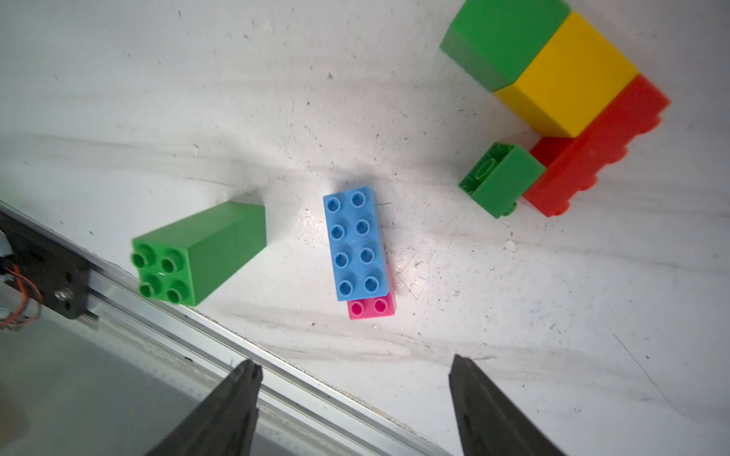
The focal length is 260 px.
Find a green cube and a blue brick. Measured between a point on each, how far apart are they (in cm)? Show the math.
Green cube: pixel (186, 257), depth ≈ 12.4 cm
Blue brick: pixel (353, 225), depth ≈ 15.8 cm
Gap across the image ≈ 8.3 cm
Depth gap = 15.8 − 12.4 = 3.4 cm
Straight-line distance = √(gap across the image² + depth gap²) = √(8.3² + 3.4²) = 9.0 cm
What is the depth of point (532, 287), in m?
0.18
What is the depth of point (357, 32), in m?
0.15
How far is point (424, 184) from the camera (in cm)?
16.9
